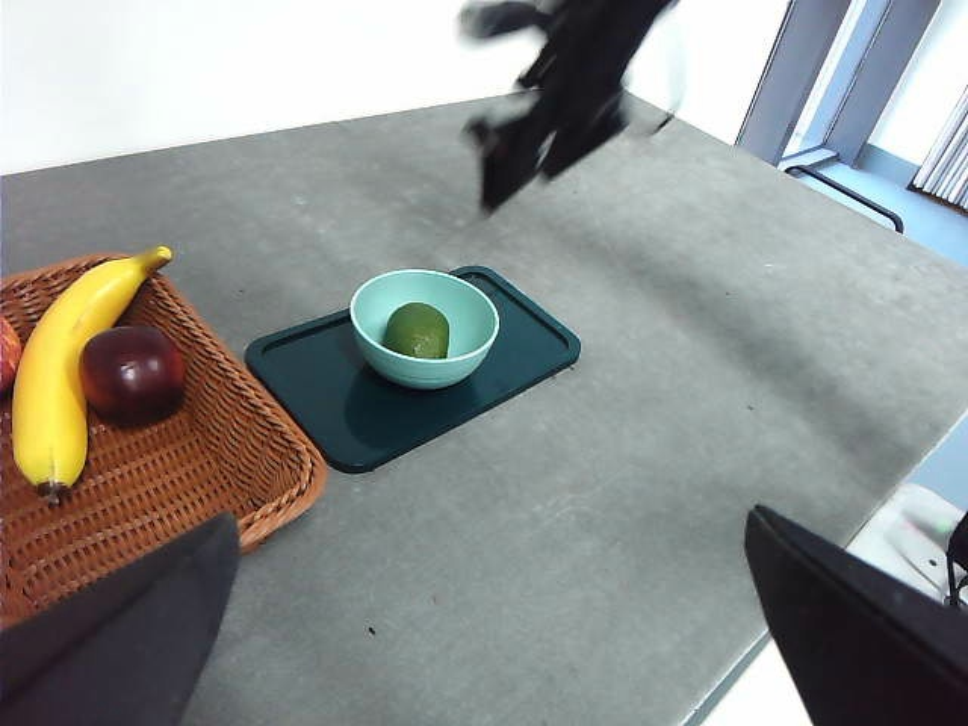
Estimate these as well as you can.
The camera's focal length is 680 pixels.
Query: If you stood in front of the camera looking at it, would the yellow banana @ (x=49, y=415) be on your right?
Result: yes
Query: If the camera rolled a half turn around its lens axis, which side of the image would the dark red apple @ (x=132, y=366) be on, right or left?
Result: right
